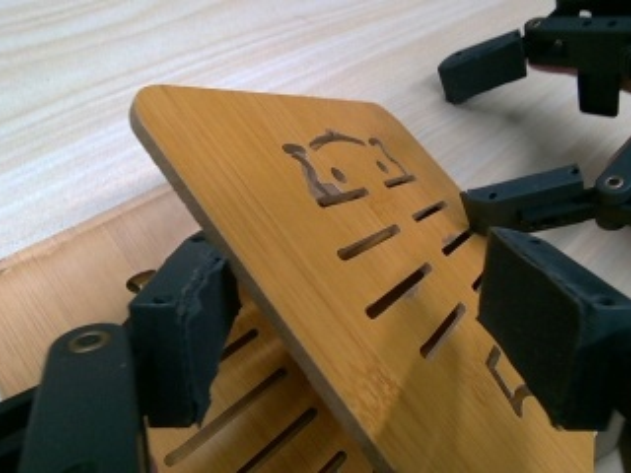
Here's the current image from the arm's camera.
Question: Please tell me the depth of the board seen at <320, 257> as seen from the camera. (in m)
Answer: 0.107 meters

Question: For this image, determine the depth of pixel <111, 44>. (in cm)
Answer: 18.5 centimeters

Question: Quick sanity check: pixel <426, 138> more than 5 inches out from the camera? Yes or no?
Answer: Yes

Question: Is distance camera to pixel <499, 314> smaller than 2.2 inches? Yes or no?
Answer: No

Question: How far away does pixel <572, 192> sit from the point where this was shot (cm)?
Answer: 14.4 centimeters

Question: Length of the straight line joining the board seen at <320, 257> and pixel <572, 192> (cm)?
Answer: 9.6 centimeters

